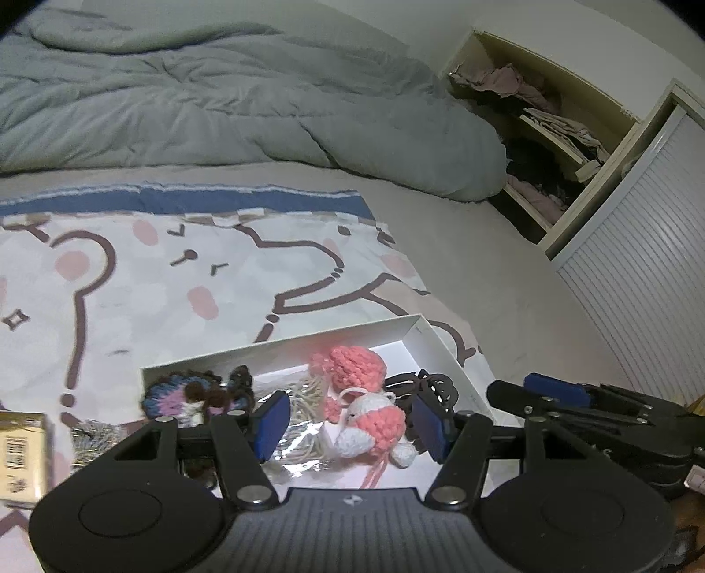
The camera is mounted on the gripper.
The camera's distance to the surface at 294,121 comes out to 22.7 in.
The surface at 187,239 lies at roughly 14.5 in from the camera.
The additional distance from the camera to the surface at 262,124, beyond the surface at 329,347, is 8.1 in.
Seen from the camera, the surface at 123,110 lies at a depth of 14.7 in.
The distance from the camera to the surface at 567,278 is 36.6 in.
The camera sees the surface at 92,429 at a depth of 6.9 in.
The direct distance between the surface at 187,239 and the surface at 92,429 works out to 10.4 in.
